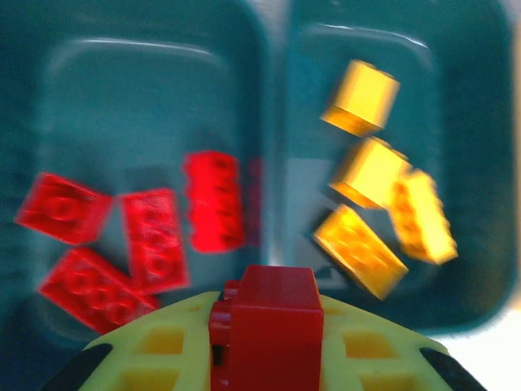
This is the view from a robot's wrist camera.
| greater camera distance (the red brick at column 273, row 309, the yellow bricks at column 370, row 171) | The yellow bricks. |
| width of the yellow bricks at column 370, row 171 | 3.9 cm. |
